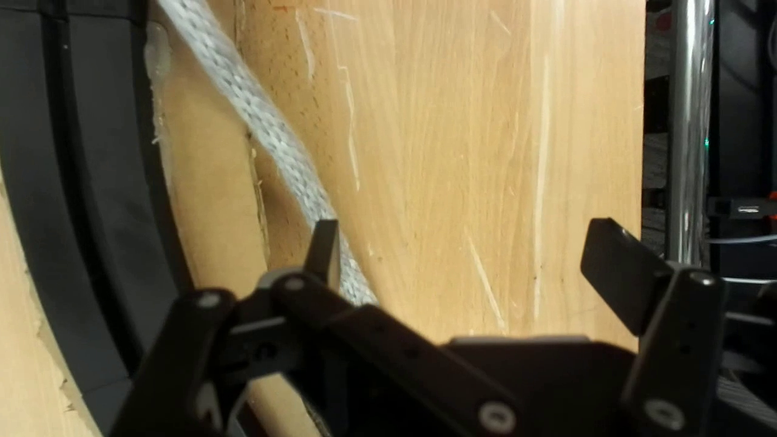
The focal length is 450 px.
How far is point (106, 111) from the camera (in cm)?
21.0
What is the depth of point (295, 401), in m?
0.258
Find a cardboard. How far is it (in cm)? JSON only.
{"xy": [213, 188], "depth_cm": 23.7}
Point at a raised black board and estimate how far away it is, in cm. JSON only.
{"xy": [109, 181], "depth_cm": 21.4}
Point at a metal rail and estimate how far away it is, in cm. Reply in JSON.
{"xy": [689, 133], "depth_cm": 32.4}
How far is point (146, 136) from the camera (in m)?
0.215
